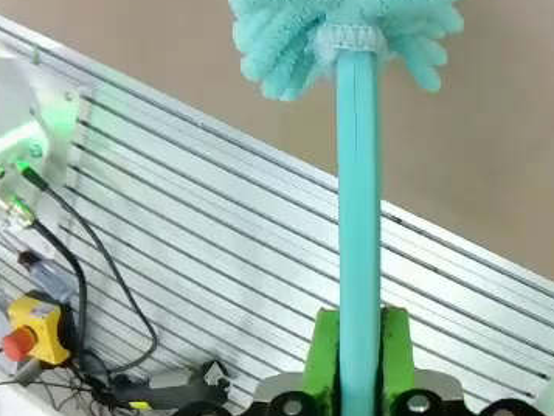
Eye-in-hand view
Distance from camera to point <216, 287> minus distance to point <348, 292>: what is it (inches)?
=> 19.9 inches
Please tell me the depth of point <523, 28> as seen from the camera. In inches, please.
=> 11.6 inches
How much distance lies between point <134, 187> and point <348, 292>, point to point (inches)?
=> 20.6 inches
camera to point <489, 121> distance pls
In inches, please.
=> 12.8 inches
is point <56, 83> nearer to camera compared to point <500, 146>
True or false?
=> false
What's the distance to point <134, 187> from the camera position (inches)?
=> 24.0 inches
